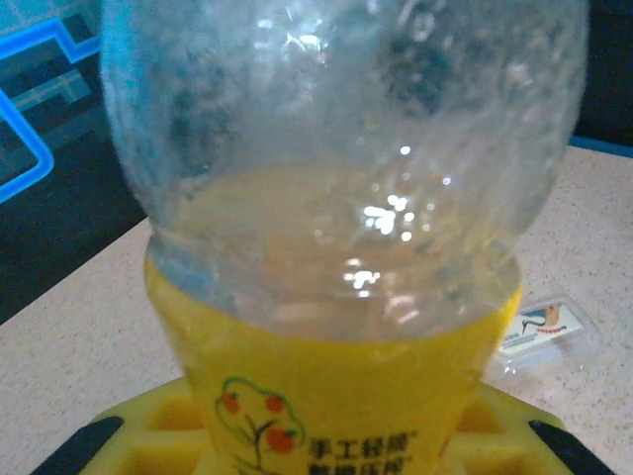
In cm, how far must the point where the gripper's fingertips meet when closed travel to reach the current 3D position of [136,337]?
45.1

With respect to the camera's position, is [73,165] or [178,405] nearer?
[178,405]

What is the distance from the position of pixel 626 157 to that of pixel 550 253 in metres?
0.227

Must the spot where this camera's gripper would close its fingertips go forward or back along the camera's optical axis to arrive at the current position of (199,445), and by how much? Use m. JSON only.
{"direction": "back", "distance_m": 0.037}

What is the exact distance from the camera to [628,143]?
22.27 inches

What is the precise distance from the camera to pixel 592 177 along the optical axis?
52.2 centimetres

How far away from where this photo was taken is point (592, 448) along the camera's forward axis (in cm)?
31.2

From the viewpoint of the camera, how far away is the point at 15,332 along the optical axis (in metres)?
0.516

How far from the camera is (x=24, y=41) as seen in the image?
1.466 ft

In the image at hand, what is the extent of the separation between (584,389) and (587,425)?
3.2 centimetres

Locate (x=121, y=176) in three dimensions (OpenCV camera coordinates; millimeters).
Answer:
(-300, -93, 588)

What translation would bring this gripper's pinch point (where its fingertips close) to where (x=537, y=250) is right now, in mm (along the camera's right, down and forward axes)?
(262, -18, 363)

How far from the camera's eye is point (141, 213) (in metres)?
0.635

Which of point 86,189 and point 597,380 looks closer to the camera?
point 597,380

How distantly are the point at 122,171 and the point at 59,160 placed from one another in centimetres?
8.6

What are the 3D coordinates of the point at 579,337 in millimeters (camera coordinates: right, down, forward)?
(226, 87, 328)

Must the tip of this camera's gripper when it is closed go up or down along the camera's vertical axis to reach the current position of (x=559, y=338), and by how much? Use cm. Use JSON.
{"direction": "down", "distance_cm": 5.3}

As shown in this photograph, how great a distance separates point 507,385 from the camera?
0.349m

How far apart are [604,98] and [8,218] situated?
32.99 inches

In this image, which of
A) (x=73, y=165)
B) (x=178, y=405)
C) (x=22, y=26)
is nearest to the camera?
(x=178, y=405)

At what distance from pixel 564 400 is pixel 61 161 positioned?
2.120ft

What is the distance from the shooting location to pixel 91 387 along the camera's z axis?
0.436 m

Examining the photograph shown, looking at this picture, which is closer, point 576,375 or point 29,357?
point 576,375

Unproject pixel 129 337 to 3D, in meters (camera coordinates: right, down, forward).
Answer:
(-0.234, 0.126, 0.477)

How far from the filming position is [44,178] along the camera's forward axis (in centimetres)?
51.0

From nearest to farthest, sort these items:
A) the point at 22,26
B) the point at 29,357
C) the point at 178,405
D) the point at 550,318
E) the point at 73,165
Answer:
the point at 178,405 < the point at 550,318 < the point at 22,26 < the point at 29,357 < the point at 73,165

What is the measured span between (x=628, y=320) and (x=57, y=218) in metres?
0.705
